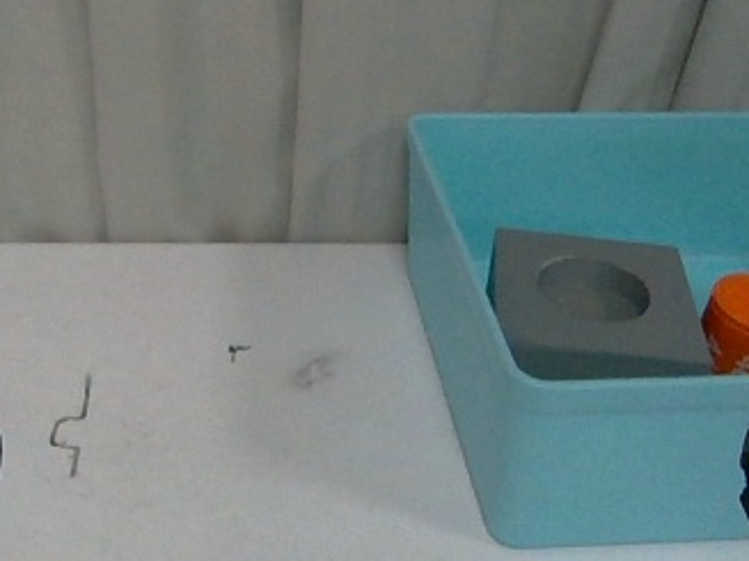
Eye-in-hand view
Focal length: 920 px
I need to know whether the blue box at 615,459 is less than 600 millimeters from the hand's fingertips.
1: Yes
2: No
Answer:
1: Yes
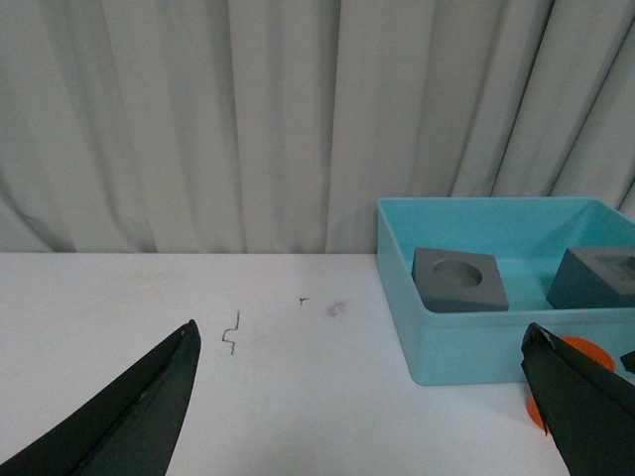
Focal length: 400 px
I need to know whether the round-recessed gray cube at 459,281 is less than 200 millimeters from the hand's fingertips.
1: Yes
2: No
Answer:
2: No
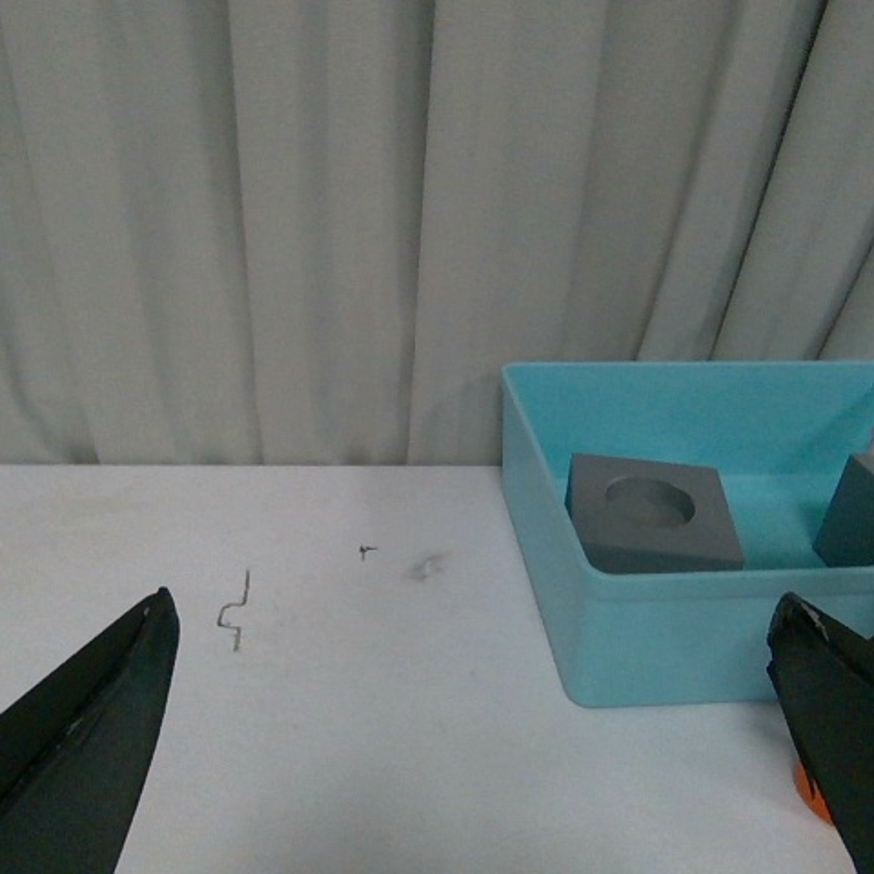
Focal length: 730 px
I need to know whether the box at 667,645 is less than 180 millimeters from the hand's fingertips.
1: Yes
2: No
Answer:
2: No
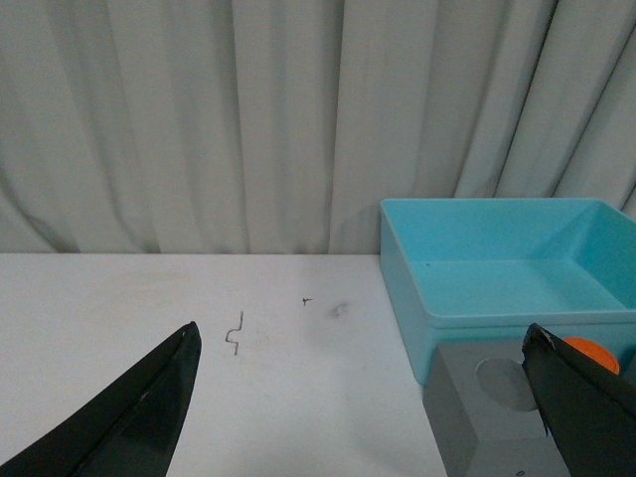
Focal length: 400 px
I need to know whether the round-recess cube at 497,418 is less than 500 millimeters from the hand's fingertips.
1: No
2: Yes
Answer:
2: Yes
